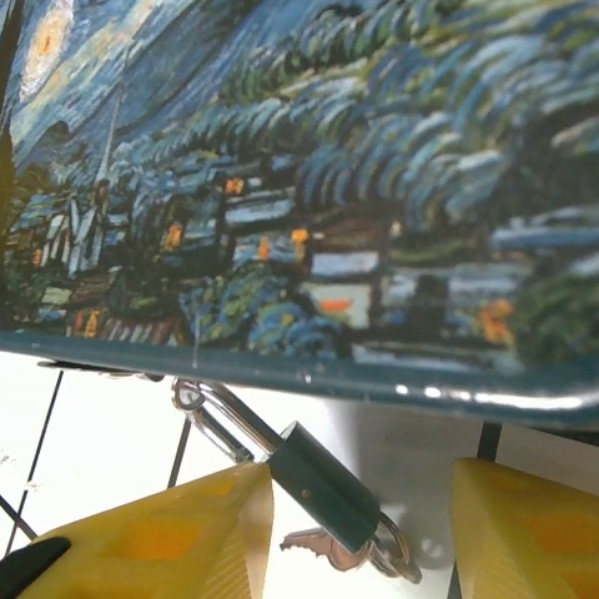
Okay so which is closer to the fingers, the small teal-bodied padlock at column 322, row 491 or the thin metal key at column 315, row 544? small teal-bodied padlock
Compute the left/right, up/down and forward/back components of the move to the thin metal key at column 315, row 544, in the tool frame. 11 mm left, 34 mm down and 13 mm forward
